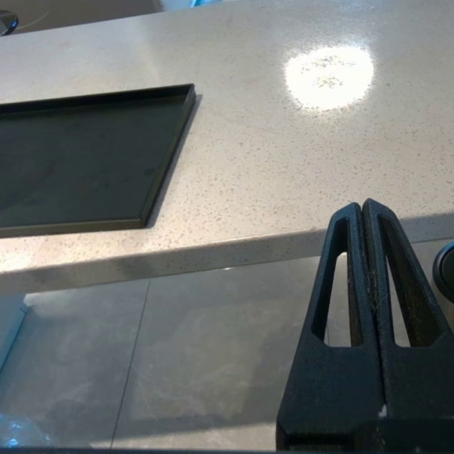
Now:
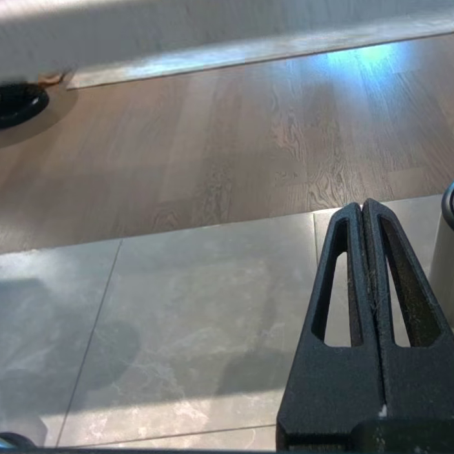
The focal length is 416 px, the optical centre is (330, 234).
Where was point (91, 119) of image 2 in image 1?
hidden
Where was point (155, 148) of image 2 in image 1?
hidden
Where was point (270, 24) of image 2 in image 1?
[316, 251]
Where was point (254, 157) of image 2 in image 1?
hidden
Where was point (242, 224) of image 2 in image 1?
[258, 266]
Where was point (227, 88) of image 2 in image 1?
hidden
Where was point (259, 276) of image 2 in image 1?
[274, 316]
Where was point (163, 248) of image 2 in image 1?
[188, 289]
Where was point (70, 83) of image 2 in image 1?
hidden
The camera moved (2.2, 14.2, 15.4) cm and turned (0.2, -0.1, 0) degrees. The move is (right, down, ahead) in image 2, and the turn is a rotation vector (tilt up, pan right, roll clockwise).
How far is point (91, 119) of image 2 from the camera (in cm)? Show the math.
In image 1: hidden, so can't triangulate
Estimated depth ≈ 168.2 cm
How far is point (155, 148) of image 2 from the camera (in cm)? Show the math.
In image 1: hidden, so can't triangulate
Estimated depth ≈ 150.0 cm
